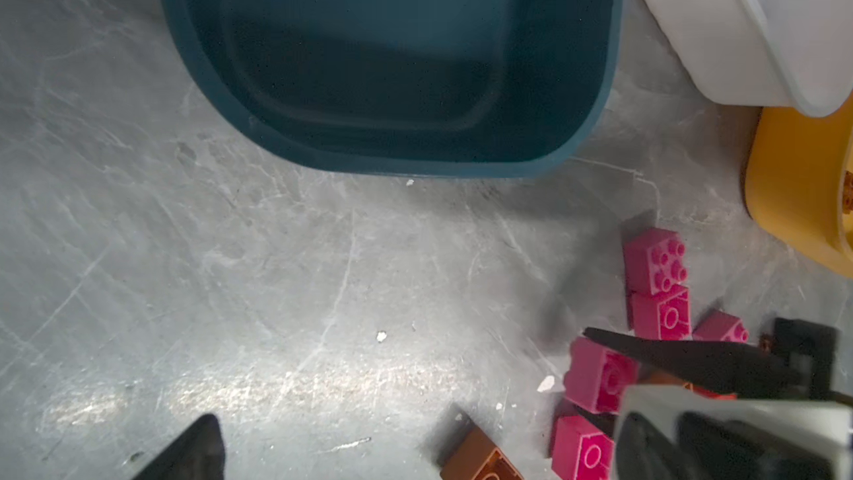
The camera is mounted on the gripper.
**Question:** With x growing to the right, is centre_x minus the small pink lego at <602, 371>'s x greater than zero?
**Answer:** no

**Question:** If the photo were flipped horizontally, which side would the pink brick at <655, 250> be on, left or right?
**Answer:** left

